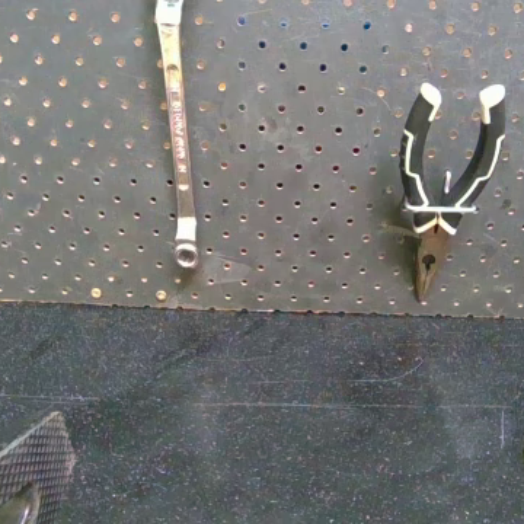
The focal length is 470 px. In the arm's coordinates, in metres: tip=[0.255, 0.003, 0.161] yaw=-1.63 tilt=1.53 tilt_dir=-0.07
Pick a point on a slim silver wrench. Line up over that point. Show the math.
Slim silver wrench: at (173, 88)
Spot straight below the gripper: below the image
Offset right in the image ~ -0.086 m
Offset up in the image ~ 0.242 m
Image right, in the arm's axes = (cos(yaw), sin(yaw)) = (cos(-1.63), sin(-1.63)) = (-0.059, -0.998)
Image up, in the arm's axes = (-sin(yaw), cos(yaw)) = (0.998, -0.059)
Move = offset right * image right + offset up * image up = -0.086 * (-0.059, -0.998) + 0.242 * (0.998, -0.059) = (0.247, 0.072) m
New position = tip + move = (0.255, 0.003) + (0.247, 0.072) = (0.502, 0.075) m
Distance to move = sqrt(0.247**2 + 0.072**2) = 0.257 m
Already lined up (within 0.02 m)? 0.257 >= 0.02, so no
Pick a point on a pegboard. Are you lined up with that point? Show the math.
Pegboard: at (2, 198)
Spot straight below the gripper: below the image
Offset right in the image ~ -0.218 m
Offset up in the image ~ 0.241 m
Image right, in the arm's axes = (cos(yaw), sin(yaw)) = (cos(-1.63), sin(-1.63)) = (-0.059, -0.998)
Image up, in the arm's axes = (-sin(yaw), cos(yaw)) = (0.998, -0.059)
Move = offset right * image right + offset up * image up = -0.218 * (-0.059, -0.998) + 0.241 * (0.998, -0.059) = (0.253, 0.203) m
New position = tip + move = (0.255, 0.003) + (0.253, 0.203) = (0.508, 0.206) m
Distance to move = sqrt(0.253**2 + 0.203**2) = 0.324 m
Lined up (within 0.02 m)? 0.324 >= 0.02, so no
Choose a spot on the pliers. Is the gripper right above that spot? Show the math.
Pliers: at (438, 211)
Spot straight below the gripper: below the image
Offset right in the image ~ 0.087 m
Offset up in the image ~ 0.220 m
Image right, in the arm's axes = (cos(yaw), sin(yaw)) = (cos(-1.63), sin(-1.63)) = (-0.059, -0.998)
Image up, in the arm's axes = (-sin(yaw), cos(yaw)) = (0.998, -0.059)
Move = offset right * image right + offset up * image up = 0.087 * (-0.059, -0.998) + 0.220 * (0.998, -0.059) = (0.214, -0.100) m
New position = tip + move = (0.255, 0.003) + (0.214, -0.100) = (0.469, -0.097) m
Distance to move = sqrt(0.214**2 + (-0.100)**2) = 0.236 m
Lined up (within 0.02 m)? 0.236 >= 0.02, so no
